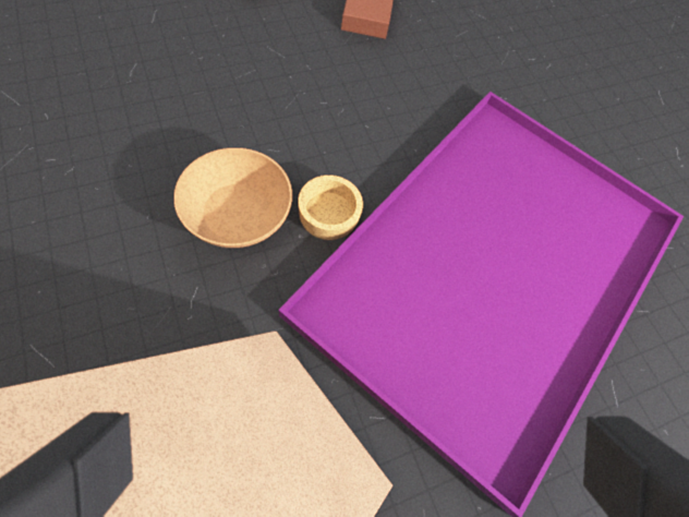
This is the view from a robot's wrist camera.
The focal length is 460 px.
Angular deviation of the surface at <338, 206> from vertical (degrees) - 90°
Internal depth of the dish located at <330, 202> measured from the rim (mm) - 17 mm
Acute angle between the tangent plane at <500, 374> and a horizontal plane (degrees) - 0°
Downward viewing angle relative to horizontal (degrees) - 64°
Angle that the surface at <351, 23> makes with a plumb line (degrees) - 0°
